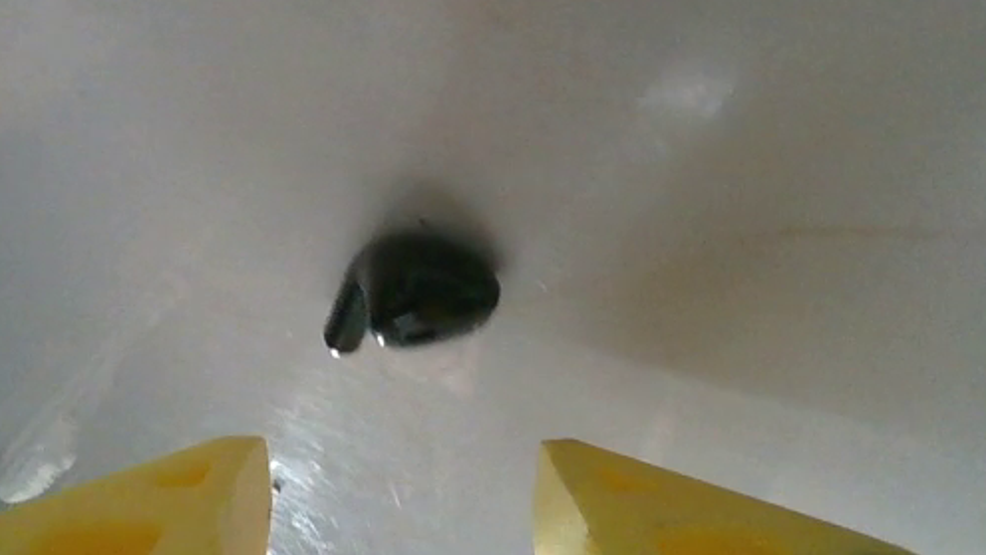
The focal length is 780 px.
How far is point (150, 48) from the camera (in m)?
0.099
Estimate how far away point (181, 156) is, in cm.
11.1
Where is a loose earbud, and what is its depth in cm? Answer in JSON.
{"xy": [416, 295], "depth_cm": 9.4}
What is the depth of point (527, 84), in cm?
7.9
